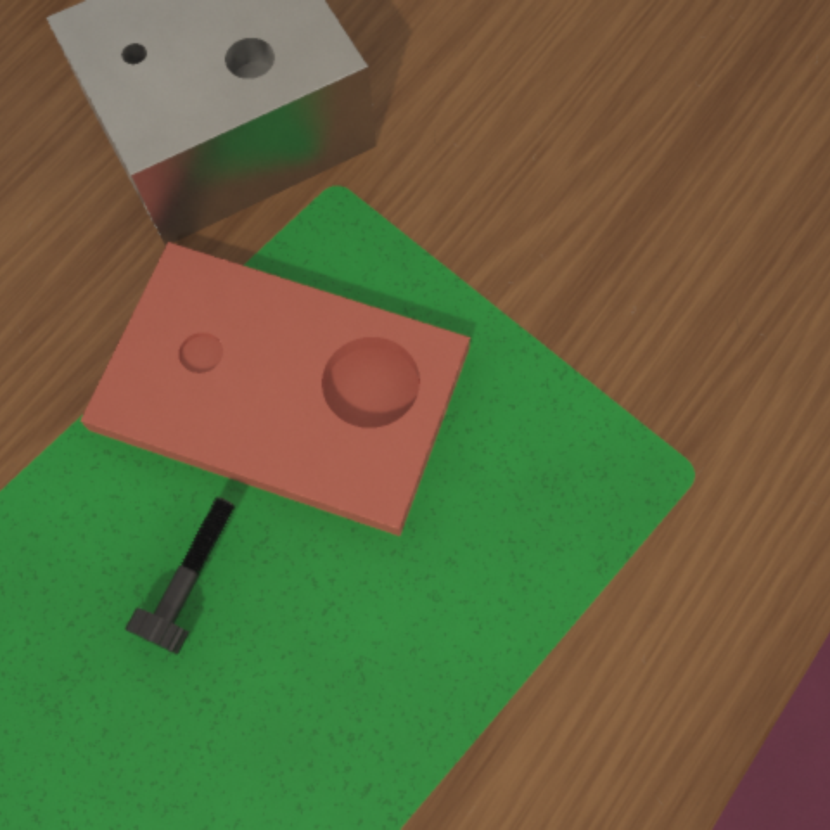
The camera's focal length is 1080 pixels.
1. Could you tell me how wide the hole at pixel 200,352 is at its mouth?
20 millimeters.
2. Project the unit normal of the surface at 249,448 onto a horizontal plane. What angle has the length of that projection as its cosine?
90°.
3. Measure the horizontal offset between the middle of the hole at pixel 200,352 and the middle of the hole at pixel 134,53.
127 millimeters.
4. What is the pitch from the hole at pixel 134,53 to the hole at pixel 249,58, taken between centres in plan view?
52 millimeters.
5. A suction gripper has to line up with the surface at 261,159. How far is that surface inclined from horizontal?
90°.
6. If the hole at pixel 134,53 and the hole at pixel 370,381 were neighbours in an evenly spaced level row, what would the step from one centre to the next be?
174 millimeters.
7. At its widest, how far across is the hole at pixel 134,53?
11 millimeters.
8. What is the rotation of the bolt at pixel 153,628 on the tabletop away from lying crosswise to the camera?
66°.
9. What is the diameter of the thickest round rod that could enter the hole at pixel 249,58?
22 millimeters.
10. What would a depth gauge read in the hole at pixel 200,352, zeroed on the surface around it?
4 millimeters.
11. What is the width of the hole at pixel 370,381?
44 millimeters.
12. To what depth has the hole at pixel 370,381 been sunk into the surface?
12 millimeters.
